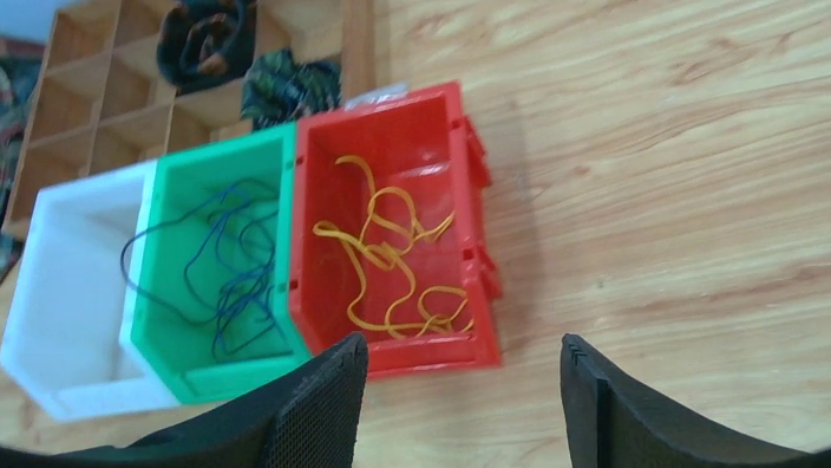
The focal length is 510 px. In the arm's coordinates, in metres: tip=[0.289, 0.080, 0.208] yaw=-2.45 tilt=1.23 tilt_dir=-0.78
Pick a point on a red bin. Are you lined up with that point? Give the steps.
Red bin: at (411, 136)
Where the gripper would land if lowered vertically: (560, 412)
Gap right in the picture: about -0.091 m
Gap up in the picture: about 0.191 m
Picture right, in the arm's axes = (cos(yaw), sin(yaw)) = (cos(-2.45), sin(-2.45)) = (-0.770, -0.638)
Picture up, in the arm's axes = (-sin(yaw), cos(yaw)) = (0.638, -0.770)
Move = gap right * picture right + gap up * picture up = -0.091 * (-0.770, -0.638) + 0.191 * (0.638, -0.770) = (0.192, -0.089) m
Goal = tip + move = (0.289, 0.080) + (0.192, -0.089) = (0.481, -0.009) m
Length of the move = sqrt(0.192^2 + (-0.089)^2) = 0.212 m
Lined up (within 0.02 m)? 0.212 >= 0.02, so no
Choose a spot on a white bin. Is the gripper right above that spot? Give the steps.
White bin: at (84, 377)
Where the gripper would land if lowered vertically: (560, 412)
Gap right in the picture: about -0.385 m
Gap up in the picture: about 0.035 m
Picture right, in the arm's axes = (cos(yaw), sin(yaw)) = (cos(-2.45), sin(-2.45)) = (-0.770, -0.638)
Picture up, in the arm's axes = (-sin(yaw), cos(yaw)) = (0.638, -0.770)
Move = gap right * picture right + gap up * picture up = -0.385 * (-0.770, -0.638) + 0.035 * (0.638, -0.770) = (0.319, 0.219) m
Goal = tip + move = (0.289, 0.080) + (0.319, 0.219) = (0.608, 0.299) m
Length of the move = sqrt(0.319^2 + 0.219^2) = 0.387 m
Lined up (within 0.02 m)? 0.387 >= 0.02, so no
